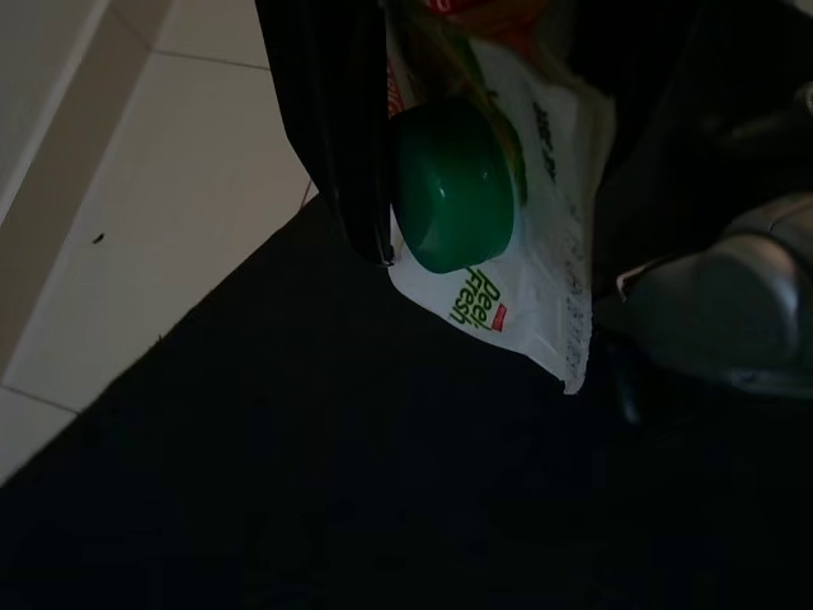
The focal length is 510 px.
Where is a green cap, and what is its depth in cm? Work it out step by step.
Position in the image: (452, 183)
Endpoints: (428, 104), (471, 266)
Size in the image = sqrt((471 - 428)^2 + (266 - 104)^2) = 168 px
Actual size: about 2.7 cm
Depth = focal length * actual size / size in the image = 510 * 2.7 / 168 = 8.2 cm
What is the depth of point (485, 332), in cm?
12.3
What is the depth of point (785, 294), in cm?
23.4
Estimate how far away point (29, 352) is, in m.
0.788
